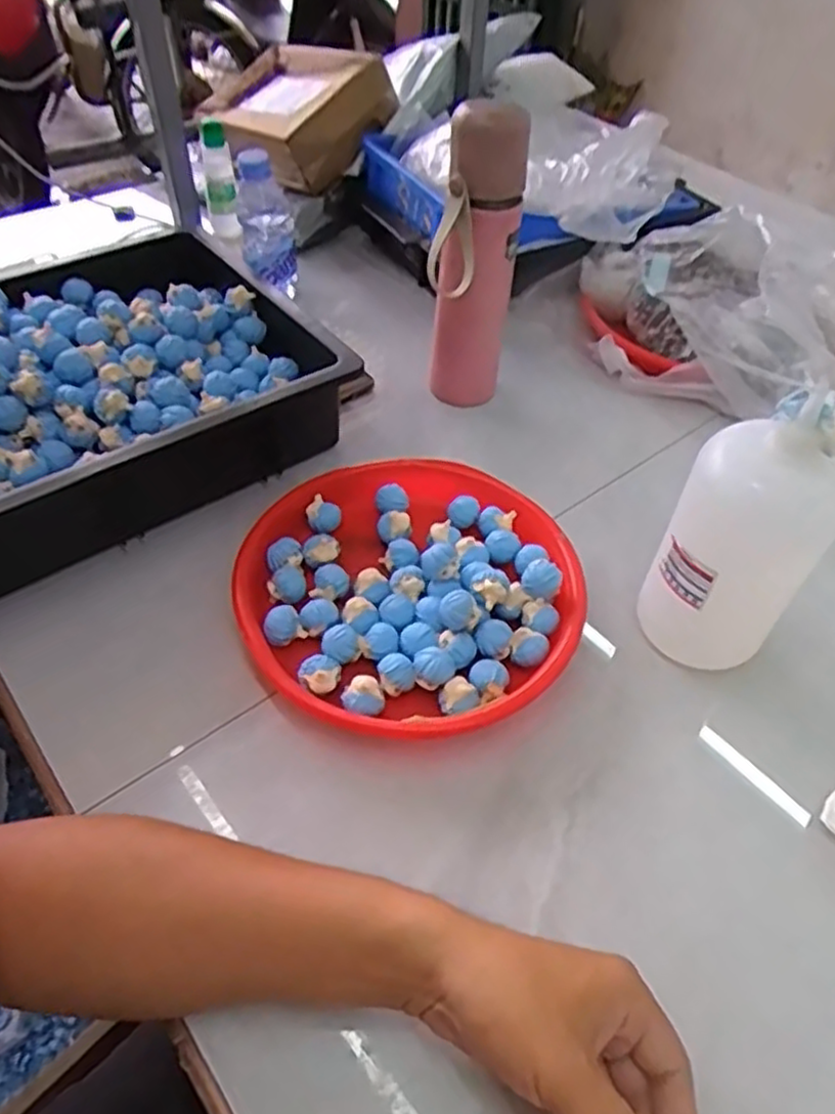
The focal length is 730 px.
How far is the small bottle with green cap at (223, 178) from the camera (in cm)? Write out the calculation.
Endpoints: (213, 118), (227, 240)
True span ~ 14.8 cm
Span in pixels = sqrt((227 - 213)**2 + (240 - 118)**2) = 123 px
Distance from the camera = focal length * true span / span in pixels = 730 * 14.8 / 123 = 87.8 cm
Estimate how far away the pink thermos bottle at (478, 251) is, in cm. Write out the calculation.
Endpoints: (494, 99), (449, 404)
True span ~ 26.8 cm
Span in pixels = sqrt((494 - 449)**2 + (404 - 99)**2) = 308 px
Distance from the camera = focal length * true span / span in pixels = 730 * 26.8 / 308 = 63.5 cm
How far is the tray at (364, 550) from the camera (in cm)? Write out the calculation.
Endpoints: (231, 600), (586, 600)
True span ~ 26.7 cm
Span in pixels = 586 - 231 = 355 px
Distance from the camera = focal length * true span / span in pixels = 730 * 26.7 / 355 = 54.9 cm
